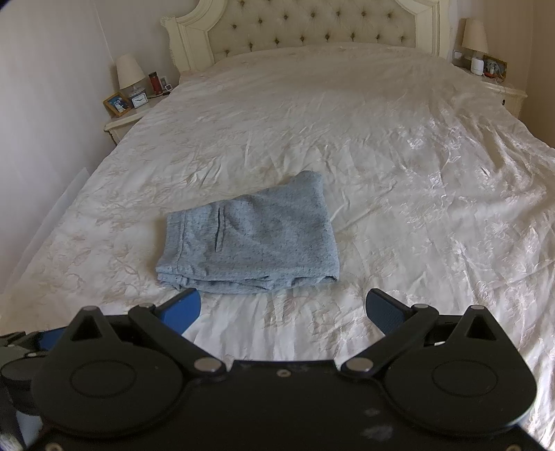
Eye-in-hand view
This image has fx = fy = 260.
Relative to the camera, point (403,49) sits at a depth of 40.0 inches.
Going straight from point (362,308) to the folded pants seen at (250,239) covers 8.8 inches.
The bedspread seen at (416,173) sits 20.6 inches from the camera.
In this image, the depth of the headboard seen at (312,24) is roughly 44.6 inches.
The camera sees point (268,255) at a depth of 16.6 inches.
Seen from the camera, the folded pants seen at (250,239) lies at a depth of 17.8 inches.
